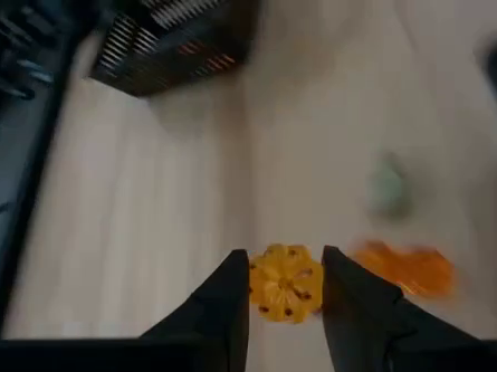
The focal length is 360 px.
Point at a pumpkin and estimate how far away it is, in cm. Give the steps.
Location: (286, 273)
Opposite edges: (283, 321), (287, 246)
Apparent span = sqrt((287 - 283)**2 + (321 - 246)**2) = 75 px
Actual span ~ 2.1 cm
Depth = focal length * actual span / apparent span = 360 * 2.1 / 75 = 10.1 cm
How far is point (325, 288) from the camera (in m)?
0.10
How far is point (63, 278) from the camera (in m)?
0.31
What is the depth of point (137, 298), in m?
0.25
